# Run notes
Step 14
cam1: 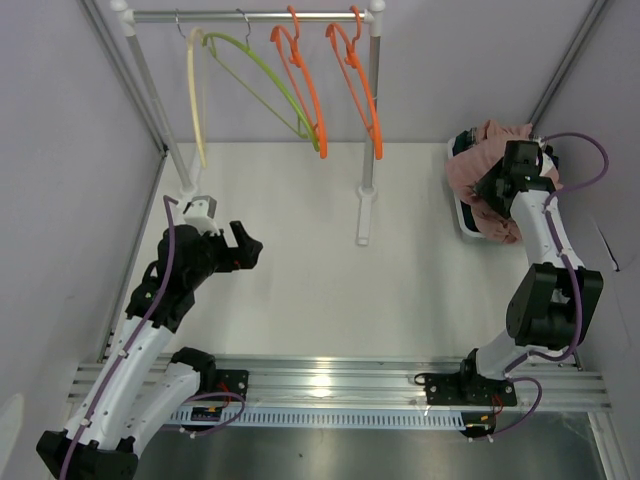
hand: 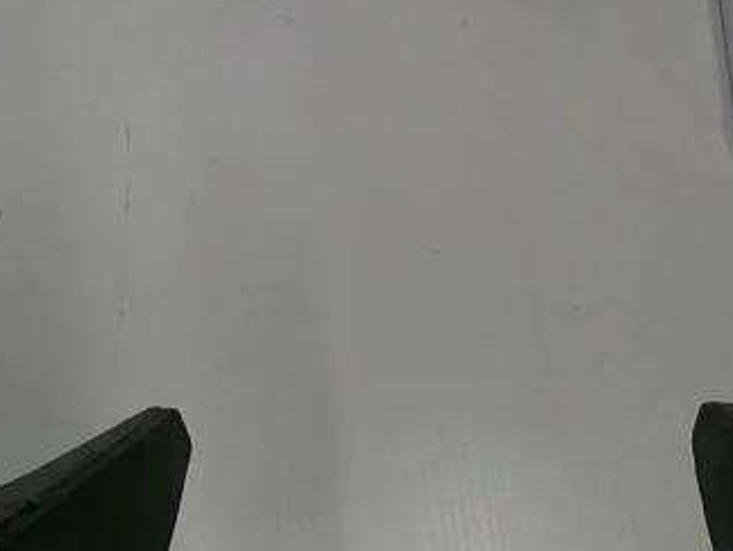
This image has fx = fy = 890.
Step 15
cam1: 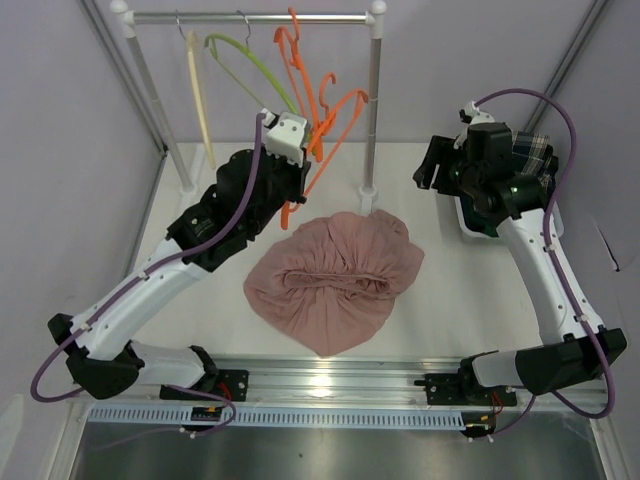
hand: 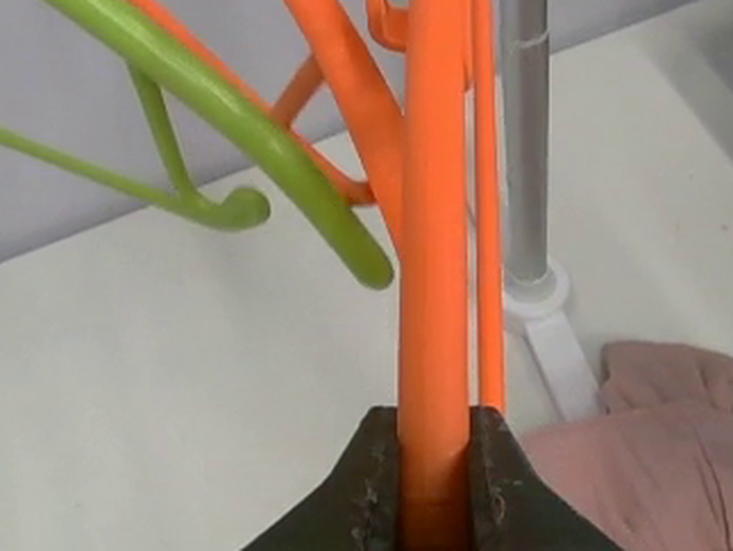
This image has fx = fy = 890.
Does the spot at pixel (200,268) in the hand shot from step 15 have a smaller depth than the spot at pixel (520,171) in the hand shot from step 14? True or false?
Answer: false
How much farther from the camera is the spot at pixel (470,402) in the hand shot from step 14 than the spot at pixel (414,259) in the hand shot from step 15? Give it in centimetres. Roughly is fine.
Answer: 23 centimeters
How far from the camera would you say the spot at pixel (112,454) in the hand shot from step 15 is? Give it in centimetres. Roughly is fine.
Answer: roughly 61 centimeters
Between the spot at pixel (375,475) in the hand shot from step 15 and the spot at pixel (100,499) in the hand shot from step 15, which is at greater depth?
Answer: the spot at pixel (100,499) in the hand shot from step 15
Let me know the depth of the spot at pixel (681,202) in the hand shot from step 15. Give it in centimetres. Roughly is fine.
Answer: roughly 66 centimeters
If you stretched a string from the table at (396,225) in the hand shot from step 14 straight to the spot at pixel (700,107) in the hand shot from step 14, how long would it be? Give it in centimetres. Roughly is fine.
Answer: roughly 18 centimeters
